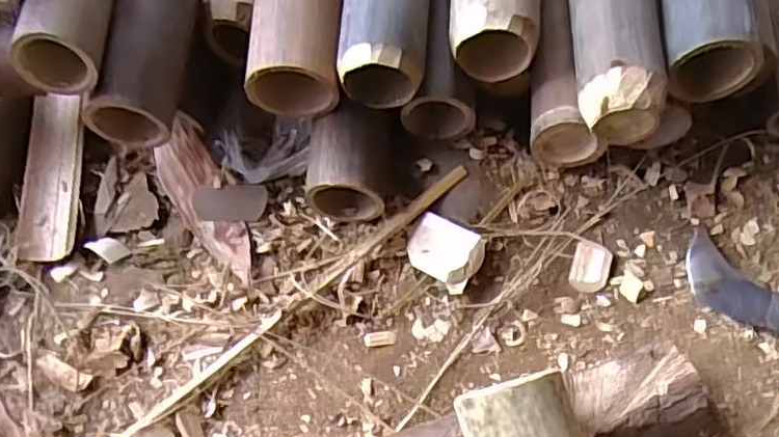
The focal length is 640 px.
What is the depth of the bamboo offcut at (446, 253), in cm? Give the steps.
Endpoints: (416, 225), (479, 270)
Actual size ≈ 6.9 cm
Size in pixels = √((479 − 416)² + (270 − 225)²) = 77 px
Depth = focal length × actual size / size in pixels = 640 × 6.9 / 77 = 57.4 cm
